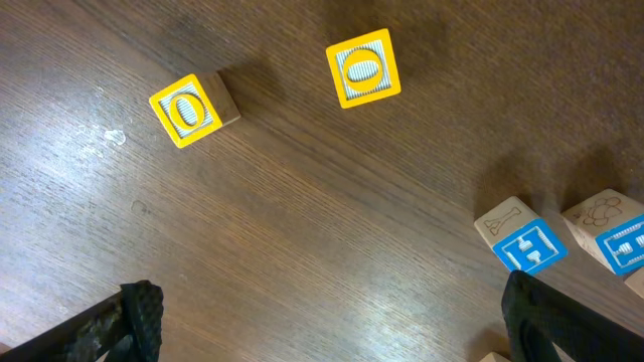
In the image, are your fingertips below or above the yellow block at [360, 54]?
below
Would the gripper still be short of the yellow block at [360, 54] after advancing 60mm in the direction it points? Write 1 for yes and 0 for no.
1
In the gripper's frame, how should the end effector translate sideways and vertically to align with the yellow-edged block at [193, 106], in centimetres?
left by 7; up by 3
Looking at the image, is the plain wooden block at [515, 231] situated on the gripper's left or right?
right
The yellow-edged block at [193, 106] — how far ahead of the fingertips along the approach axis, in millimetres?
98
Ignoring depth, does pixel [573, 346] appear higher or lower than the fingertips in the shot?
lower
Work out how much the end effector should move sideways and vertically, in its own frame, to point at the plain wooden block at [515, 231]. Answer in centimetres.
right by 11; down by 3
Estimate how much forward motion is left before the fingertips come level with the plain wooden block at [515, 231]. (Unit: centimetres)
8
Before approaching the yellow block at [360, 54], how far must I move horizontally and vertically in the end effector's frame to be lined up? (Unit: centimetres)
right by 2; up by 6
